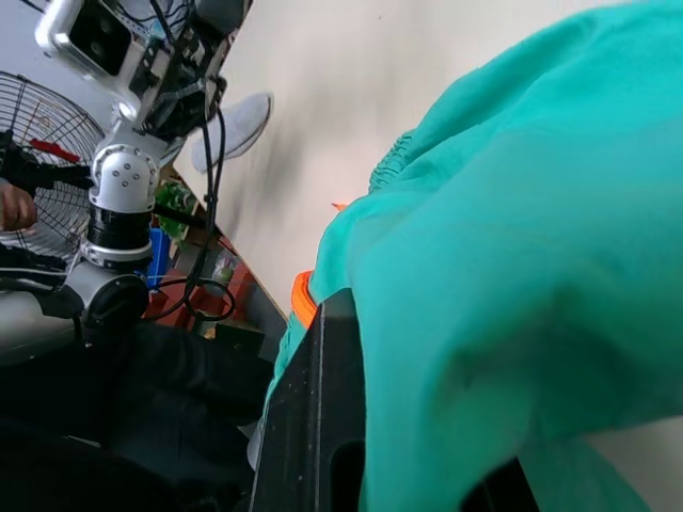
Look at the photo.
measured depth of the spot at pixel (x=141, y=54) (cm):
30.8
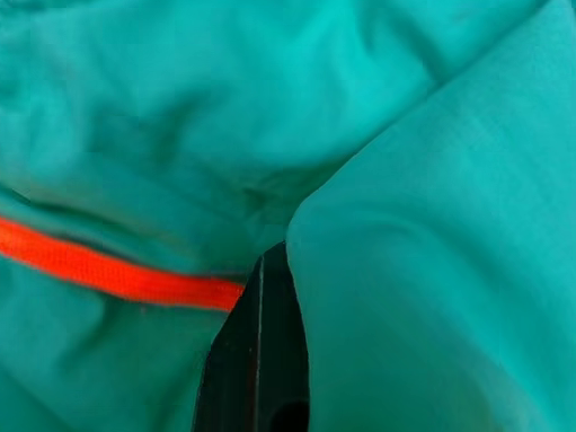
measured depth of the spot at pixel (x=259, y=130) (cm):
8.6
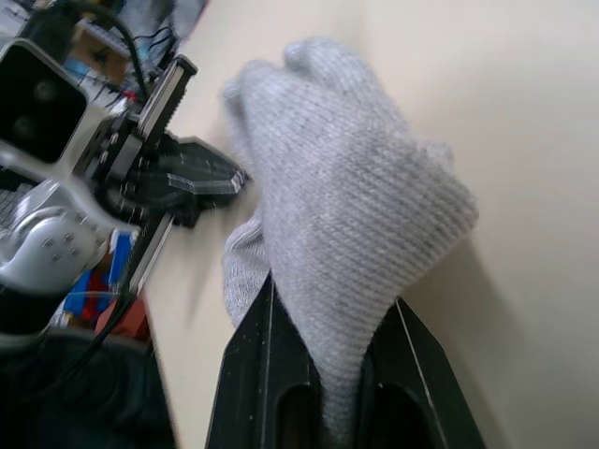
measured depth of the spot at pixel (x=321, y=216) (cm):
5.9
